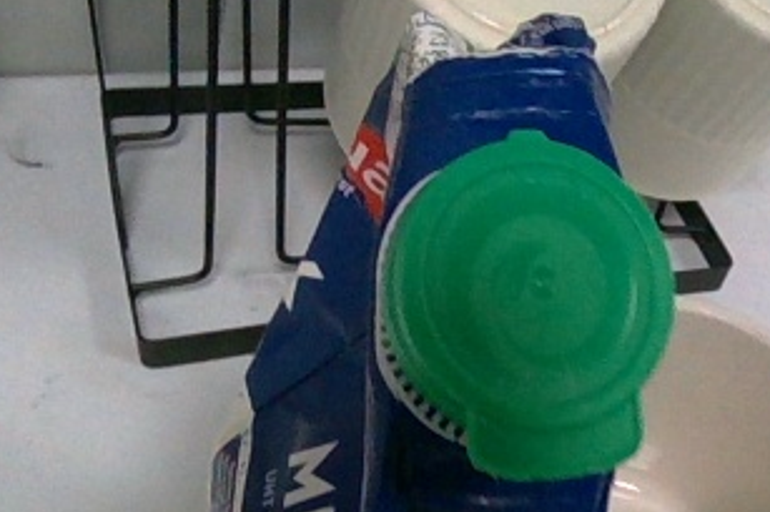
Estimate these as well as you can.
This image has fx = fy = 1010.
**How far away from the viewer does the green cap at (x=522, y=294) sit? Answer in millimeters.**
95 millimeters

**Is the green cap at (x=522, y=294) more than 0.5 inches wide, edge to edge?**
yes

